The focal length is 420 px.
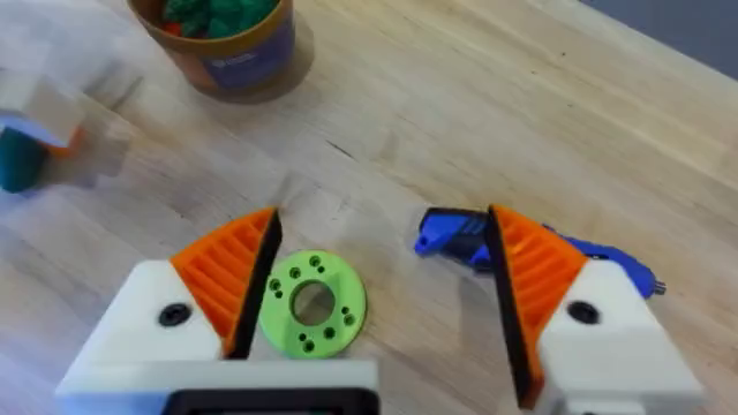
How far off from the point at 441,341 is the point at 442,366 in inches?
0.76

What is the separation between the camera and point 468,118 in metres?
0.43

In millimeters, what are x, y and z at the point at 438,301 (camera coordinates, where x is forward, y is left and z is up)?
(369, -57, -87)

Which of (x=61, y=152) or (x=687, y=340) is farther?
(x=61, y=152)

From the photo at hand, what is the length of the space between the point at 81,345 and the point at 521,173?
419mm

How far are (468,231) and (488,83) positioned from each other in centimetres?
18.4

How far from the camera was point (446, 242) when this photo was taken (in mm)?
356

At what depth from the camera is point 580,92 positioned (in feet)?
1.47

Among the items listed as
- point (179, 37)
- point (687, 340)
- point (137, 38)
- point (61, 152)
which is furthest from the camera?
point (137, 38)

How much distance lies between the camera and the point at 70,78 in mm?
434

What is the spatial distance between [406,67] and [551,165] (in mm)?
181

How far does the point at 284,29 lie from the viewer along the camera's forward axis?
37.1 centimetres

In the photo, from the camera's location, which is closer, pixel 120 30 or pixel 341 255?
pixel 341 255

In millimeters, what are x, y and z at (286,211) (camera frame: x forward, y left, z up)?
(393, 81, -9)

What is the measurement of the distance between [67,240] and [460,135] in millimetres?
379

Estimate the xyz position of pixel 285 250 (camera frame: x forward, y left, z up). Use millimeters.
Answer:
(379, 80, -44)

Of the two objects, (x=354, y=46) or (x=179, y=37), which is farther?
(x=354, y=46)

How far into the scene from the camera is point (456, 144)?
1.386ft

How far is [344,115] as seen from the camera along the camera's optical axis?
43.0 cm

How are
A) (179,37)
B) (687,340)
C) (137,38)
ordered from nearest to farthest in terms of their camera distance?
(179,37), (687,340), (137,38)

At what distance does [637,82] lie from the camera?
456mm

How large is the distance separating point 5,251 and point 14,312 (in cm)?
5.7

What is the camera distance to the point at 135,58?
17.53 inches
